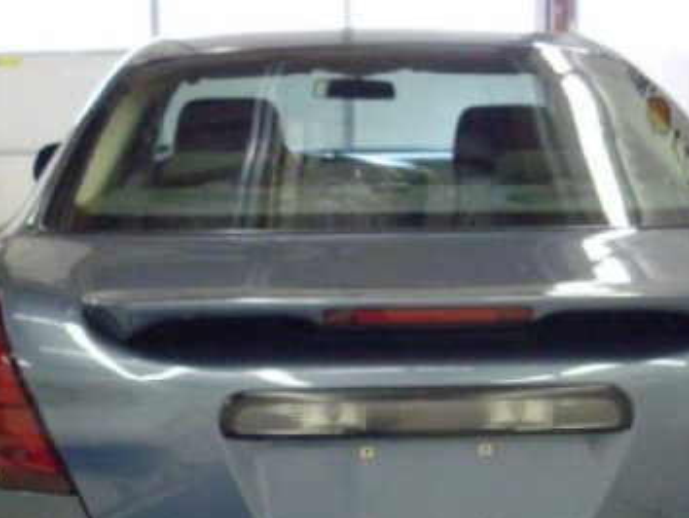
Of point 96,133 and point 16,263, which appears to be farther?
point 96,133

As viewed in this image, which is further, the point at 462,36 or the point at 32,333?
the point at 462,36

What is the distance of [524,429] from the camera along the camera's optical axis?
2.33 meters

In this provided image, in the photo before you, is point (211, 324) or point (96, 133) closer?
point (211, 324)

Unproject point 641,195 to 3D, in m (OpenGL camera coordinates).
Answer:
(0.55, 0.12, -2.95)

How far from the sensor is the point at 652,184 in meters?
3.00

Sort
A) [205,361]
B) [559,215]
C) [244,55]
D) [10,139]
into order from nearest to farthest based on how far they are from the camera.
[205,361], [559,215], [244,55], [10,139]

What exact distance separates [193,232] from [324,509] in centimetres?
68

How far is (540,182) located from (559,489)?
84cm

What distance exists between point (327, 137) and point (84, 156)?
25.6ft

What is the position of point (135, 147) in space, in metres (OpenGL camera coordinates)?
(-0.42, 0.22, -3.19)

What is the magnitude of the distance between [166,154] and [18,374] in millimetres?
840

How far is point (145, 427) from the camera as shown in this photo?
235cm

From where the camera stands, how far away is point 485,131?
3.28m

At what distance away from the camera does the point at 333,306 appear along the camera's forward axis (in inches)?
93.6

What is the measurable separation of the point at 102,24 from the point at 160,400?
10072 mm

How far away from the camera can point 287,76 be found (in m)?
3.41

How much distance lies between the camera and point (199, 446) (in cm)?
234

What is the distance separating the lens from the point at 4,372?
2.42 metres

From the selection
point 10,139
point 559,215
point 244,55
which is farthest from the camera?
point 10,139

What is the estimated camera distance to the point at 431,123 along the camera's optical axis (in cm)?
1127

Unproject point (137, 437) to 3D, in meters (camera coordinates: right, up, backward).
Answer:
(-0.31, -0.26, -2.35)

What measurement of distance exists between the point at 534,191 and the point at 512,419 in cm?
75
